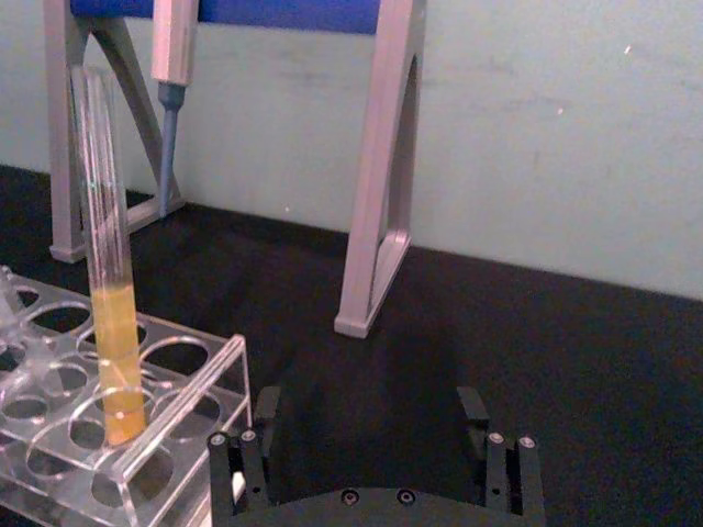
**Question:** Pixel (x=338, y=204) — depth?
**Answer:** 48.3 centimeters

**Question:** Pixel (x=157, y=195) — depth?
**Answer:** 51.1 centimeters

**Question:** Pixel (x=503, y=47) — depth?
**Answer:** 36.8 centimeters

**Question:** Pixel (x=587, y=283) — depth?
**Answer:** 41.8 centimeters

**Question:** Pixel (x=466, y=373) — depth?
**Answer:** 29.9 centimeters

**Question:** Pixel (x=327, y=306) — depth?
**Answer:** 35.8 centimeters

